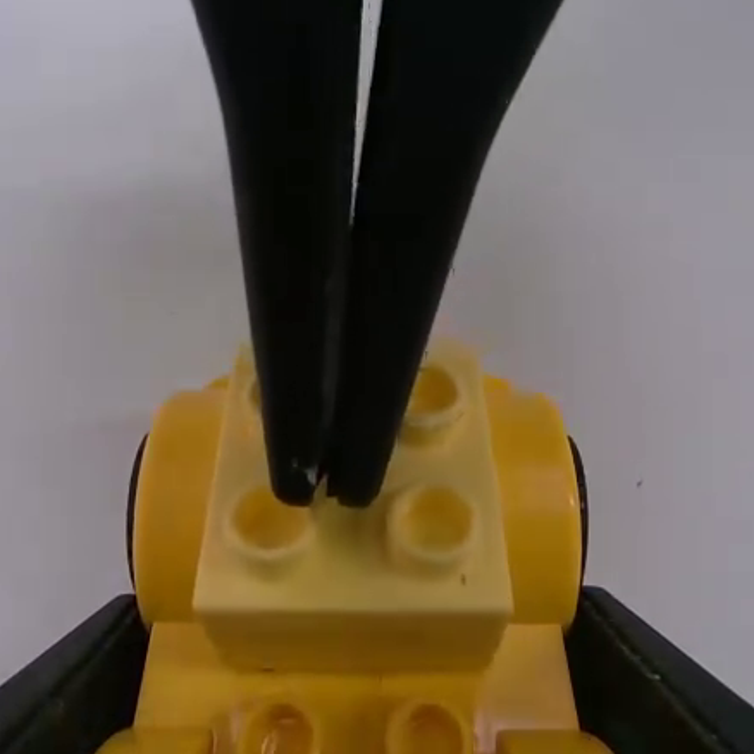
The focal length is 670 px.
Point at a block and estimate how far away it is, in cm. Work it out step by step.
Location: (398, 584)
Endpoints: (207, 513), (500, 504)
Apparent span = √((500 − 207)² + (513 − 504)²) = 293 px
Real span ≈ 3.1 cm
Distance = focal length × real span / apparent span = 670 × 3.1 / 293 = 7.1 cm
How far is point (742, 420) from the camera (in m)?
0.13
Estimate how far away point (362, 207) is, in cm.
5.0
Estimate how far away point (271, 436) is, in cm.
6.3
